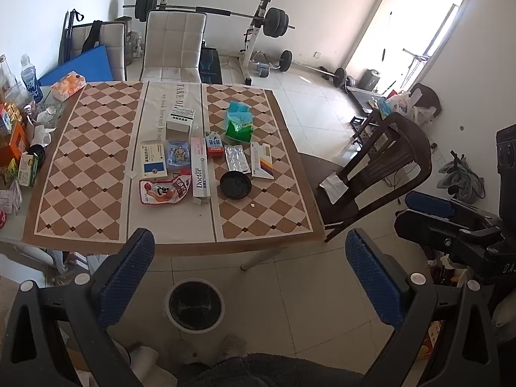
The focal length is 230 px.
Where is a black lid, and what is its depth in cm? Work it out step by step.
Pixel: (235, 184)
Edges: (220, 185), (251, 185)
Size in pixels = 251 − 220 = 31 px
Physical size ≈ 9.1 cm
Depth = focal length × physical size ÷ size in pixels = 230 × 9.1 ÷ 31 = 67.5 cm
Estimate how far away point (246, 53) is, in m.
2.29
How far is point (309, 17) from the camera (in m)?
2.28
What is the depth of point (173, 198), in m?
0.58
